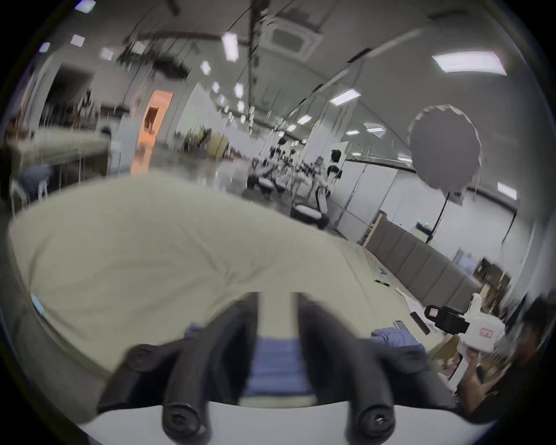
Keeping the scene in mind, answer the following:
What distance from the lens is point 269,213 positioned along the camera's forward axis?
110.5 centimetres

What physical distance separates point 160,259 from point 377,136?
982.9 cm

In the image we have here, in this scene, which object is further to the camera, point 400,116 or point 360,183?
point 400,116

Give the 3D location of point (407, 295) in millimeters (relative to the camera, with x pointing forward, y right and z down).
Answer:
(807, 859, 481)

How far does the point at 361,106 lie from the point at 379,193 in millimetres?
5638

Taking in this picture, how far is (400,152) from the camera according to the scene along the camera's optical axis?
685.5cm

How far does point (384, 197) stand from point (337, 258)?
2479 mm

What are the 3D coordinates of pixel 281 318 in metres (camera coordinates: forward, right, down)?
(0.341, 0.006, 0.221)

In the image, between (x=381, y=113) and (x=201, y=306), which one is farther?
(x=381, y=113)

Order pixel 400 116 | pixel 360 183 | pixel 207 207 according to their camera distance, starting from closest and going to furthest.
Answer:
pixel 207 207, pixel 360 183, pixel 400 116

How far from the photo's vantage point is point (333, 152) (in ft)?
8.886

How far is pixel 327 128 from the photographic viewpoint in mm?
5640

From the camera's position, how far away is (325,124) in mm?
5589

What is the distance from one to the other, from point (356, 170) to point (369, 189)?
0.900m

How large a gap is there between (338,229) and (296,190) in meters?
1.718

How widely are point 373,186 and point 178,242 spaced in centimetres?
352.1

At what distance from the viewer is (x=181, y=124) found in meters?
5.293

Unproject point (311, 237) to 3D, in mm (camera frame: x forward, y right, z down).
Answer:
(1041, 211, 91)

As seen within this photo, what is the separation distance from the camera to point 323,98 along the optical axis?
18.699ft

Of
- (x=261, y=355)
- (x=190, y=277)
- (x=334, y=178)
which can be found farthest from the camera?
(x=334, y=178)

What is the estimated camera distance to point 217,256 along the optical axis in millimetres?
444

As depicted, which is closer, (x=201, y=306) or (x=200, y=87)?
(x=201, y=306)

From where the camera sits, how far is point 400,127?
16.828 ft
